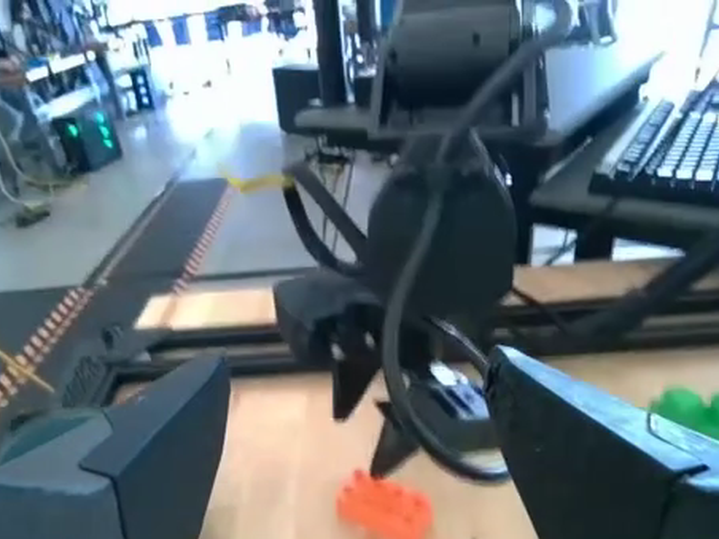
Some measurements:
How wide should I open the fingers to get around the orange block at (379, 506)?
It's about 1.4 inches across.
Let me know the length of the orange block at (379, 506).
Around 2.7 inches long.
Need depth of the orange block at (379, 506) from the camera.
The depth is 14.6 inches.
